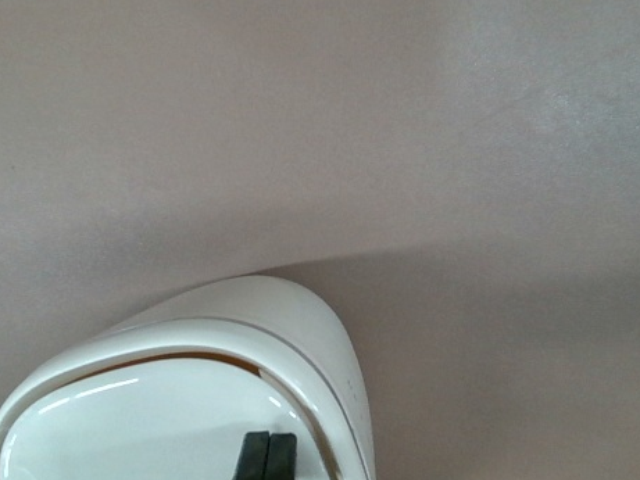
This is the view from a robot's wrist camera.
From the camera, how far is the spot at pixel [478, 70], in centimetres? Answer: 27.0
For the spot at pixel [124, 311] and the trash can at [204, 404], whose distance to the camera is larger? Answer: spot at pixel [124, 311]
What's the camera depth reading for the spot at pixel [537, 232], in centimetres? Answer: 27.8
